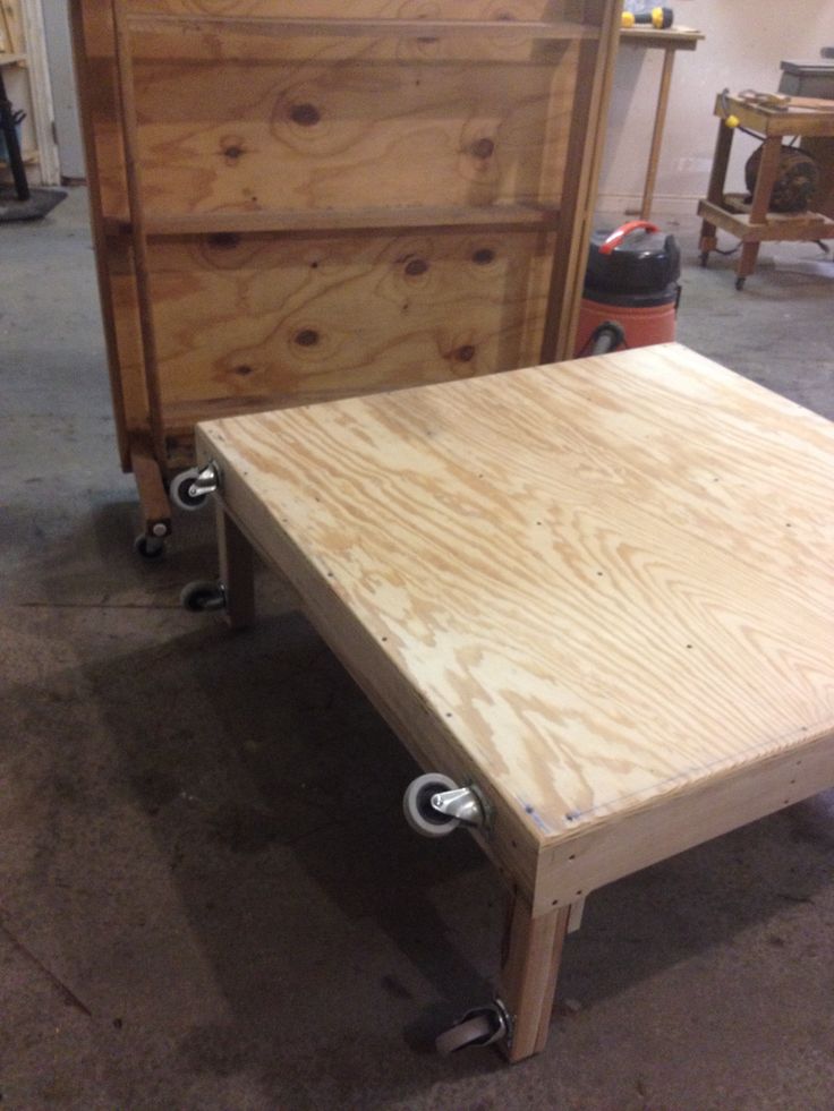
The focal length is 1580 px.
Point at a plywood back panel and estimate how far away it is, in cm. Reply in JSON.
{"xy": [345, 313], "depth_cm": 493.6}
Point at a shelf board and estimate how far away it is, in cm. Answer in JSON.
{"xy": [360, 26], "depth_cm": 436.4}
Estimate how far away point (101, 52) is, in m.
4.231
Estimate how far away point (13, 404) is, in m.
5.506
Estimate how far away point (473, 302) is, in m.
5.086
